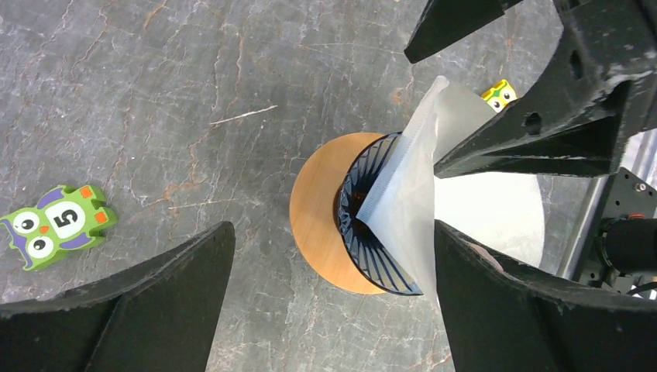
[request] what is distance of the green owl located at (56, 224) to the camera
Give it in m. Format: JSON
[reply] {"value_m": 0.269}
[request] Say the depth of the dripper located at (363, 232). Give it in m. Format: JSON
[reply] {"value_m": 0.203}
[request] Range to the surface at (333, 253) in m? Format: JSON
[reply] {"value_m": 0.237}
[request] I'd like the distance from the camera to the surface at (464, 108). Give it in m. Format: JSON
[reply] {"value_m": 0.173}
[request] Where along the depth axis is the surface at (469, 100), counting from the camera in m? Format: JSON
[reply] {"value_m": 0.172}
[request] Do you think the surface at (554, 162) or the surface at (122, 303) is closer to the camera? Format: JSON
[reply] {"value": "surface at (122, 303)"}
